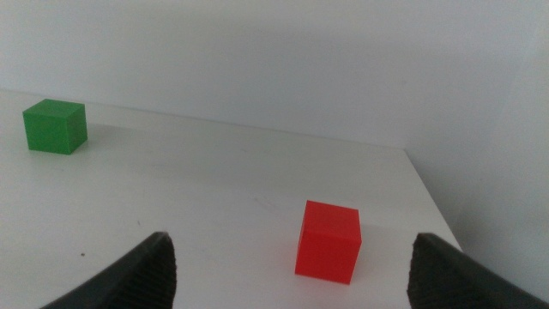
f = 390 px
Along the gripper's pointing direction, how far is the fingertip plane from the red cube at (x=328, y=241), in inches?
7.2 in
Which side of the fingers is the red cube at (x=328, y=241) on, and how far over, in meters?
right 0.040 m
